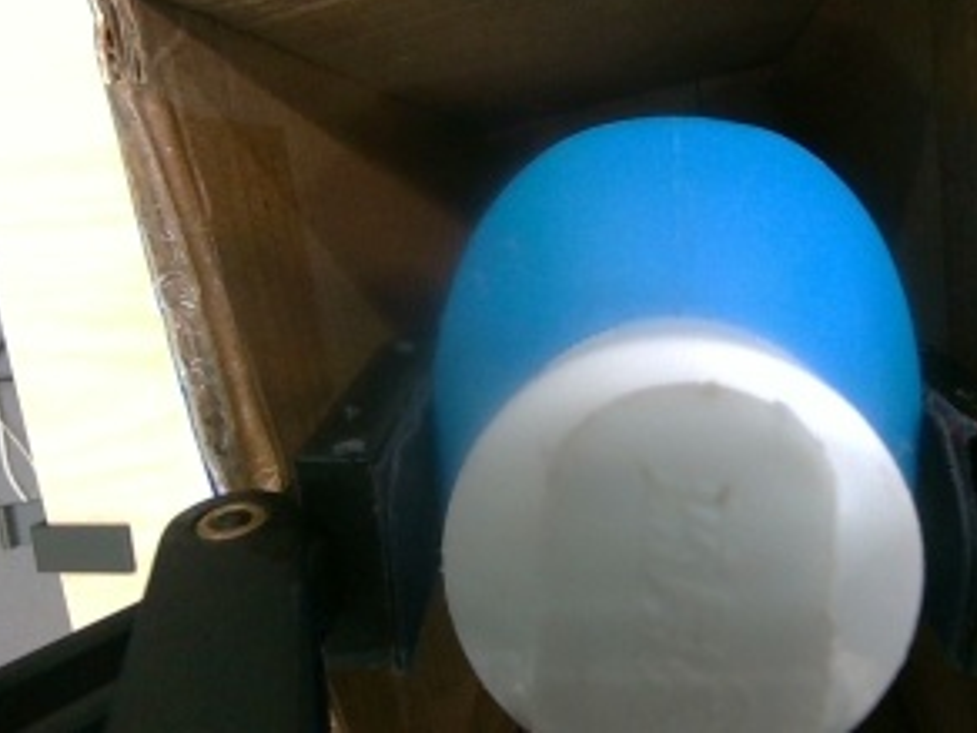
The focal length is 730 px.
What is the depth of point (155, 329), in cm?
27.7
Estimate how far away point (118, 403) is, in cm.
28.4
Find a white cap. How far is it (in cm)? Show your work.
Position in the image: (684, 540)
Opposite edges: (446, 527), (918, 527)
Span in the image = 918 - 446 = 472 px
Real span ≈ 4.0 cm
Depth = focal length × real span / span in the image = 730 × 4.0 / 472 = 6.2 cm
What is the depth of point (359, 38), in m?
0.107
